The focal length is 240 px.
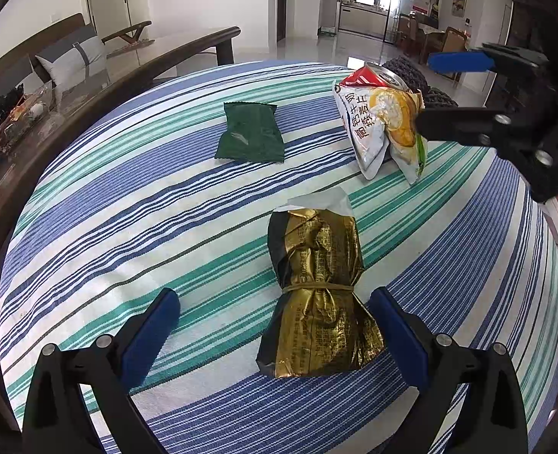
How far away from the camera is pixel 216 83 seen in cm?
28.5

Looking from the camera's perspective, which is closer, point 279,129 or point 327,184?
point 327,184

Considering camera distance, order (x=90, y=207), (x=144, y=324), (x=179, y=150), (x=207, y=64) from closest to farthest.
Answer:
(x=144, y=324) < (x=90, y=207) < (x=179, y=150) < (x=207, y=64)

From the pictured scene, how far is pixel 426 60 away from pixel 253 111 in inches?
169.02

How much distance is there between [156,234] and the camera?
5.30 inches

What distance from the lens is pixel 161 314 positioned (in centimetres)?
8.8

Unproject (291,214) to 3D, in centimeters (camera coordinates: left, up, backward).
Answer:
(-0.6, 0.6, -10.3)

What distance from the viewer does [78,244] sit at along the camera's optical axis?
0.126m

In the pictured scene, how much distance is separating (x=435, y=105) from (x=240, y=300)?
0.288m

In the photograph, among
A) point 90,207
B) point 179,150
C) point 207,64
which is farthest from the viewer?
point 207,64

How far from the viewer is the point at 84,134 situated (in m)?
0.221

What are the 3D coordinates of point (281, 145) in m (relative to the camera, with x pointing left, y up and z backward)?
(-0.002, 0.066, -0.183)

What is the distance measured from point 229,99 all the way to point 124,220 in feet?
0.616

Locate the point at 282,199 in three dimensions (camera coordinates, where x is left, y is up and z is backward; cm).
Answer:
(-0.2, 1.8, -15.4)

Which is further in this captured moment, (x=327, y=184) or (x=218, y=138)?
(x=218, y=138)

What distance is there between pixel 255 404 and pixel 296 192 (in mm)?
129

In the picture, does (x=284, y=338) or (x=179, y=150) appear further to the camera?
(x=179, y=150)

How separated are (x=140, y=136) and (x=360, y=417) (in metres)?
0.293

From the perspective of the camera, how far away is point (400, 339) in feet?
0.245

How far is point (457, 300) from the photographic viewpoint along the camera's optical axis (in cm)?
11.0

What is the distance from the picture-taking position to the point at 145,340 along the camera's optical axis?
7.1 centimetres

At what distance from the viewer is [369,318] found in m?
0.092

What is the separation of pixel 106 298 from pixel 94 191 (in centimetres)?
10.9
